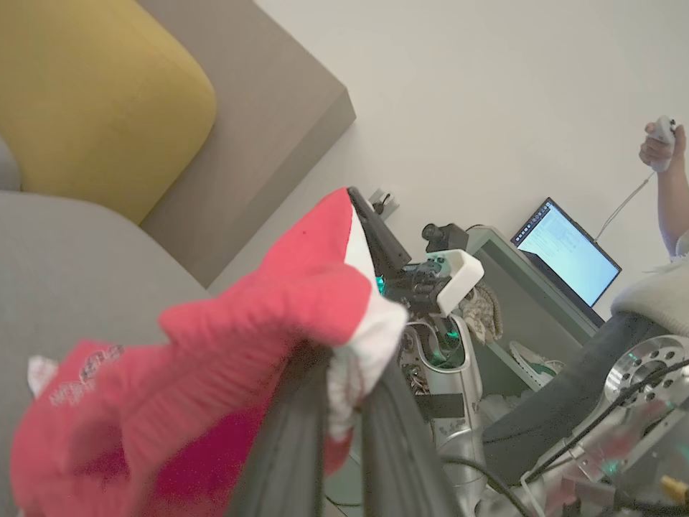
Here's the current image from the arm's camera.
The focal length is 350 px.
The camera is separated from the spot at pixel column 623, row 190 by 110.8 cm.
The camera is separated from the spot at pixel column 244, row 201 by 92.7 cm.
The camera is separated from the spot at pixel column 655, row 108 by 107.6 cm.
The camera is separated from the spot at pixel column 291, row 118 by 89.5 cm.
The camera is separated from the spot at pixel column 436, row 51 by 108.1 cm.
